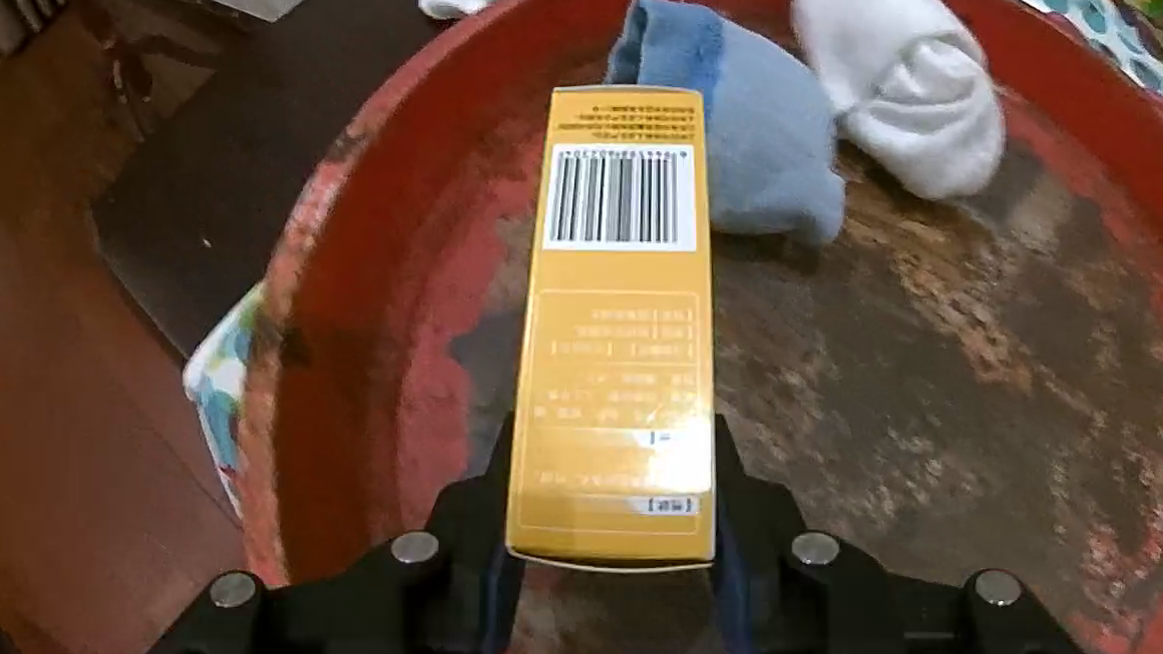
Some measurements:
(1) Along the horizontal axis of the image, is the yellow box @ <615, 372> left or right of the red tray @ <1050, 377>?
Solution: left
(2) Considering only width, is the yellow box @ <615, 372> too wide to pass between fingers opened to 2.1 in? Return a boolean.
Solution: false
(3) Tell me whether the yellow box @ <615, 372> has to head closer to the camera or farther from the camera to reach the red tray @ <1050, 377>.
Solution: farther
